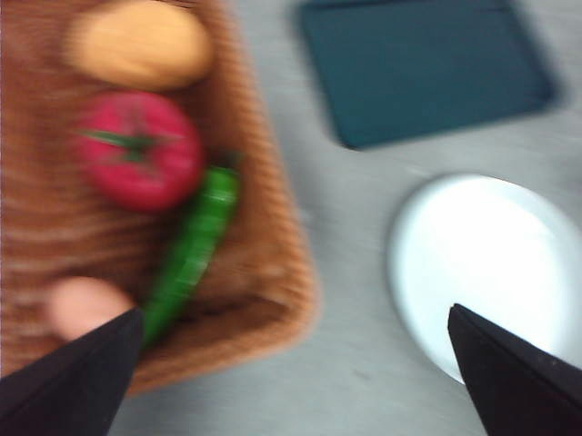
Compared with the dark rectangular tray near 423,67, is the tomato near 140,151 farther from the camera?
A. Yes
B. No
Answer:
B
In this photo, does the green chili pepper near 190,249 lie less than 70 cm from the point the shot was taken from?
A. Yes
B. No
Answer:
A
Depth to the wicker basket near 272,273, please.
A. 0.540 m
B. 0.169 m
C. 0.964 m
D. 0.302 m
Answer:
D
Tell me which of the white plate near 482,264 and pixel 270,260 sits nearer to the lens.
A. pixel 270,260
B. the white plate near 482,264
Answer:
A
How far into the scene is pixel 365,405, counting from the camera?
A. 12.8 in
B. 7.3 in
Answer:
A
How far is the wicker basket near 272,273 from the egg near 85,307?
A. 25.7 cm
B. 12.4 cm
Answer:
B
